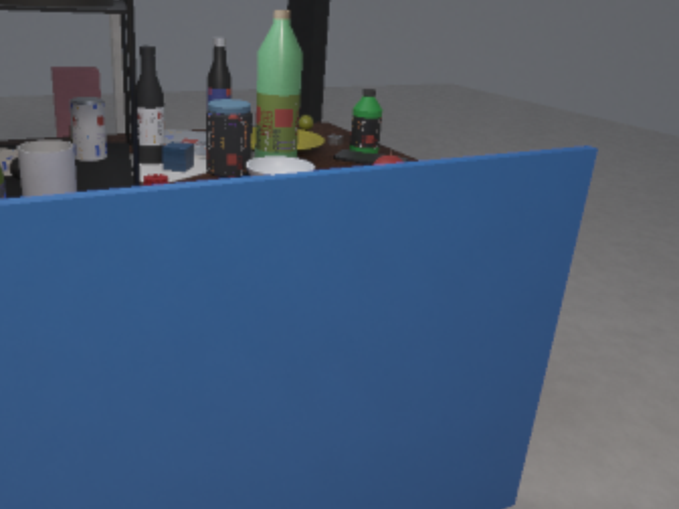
Out of the mug located at (47, 168) and the bottle located at (277, 91), which one is the farther away?
Answer:
The bottle.
Which of the two, the spot at pixel (360, 144) or the spot at pixel (267, 160), is further from the camera?
Answer:
The spot at pixel (360, 144).
how much deeper in the frame is the spot at pixel (213, 73) than the jar located at (229, 138)
[millimetres] No need to be exact.
Answer:
303 millimetres.
how far apart the mug located at (47, 168) and the bottle located at (277, 91)
[millimetres] No need to be exact.
Answer:
467 millimetres.
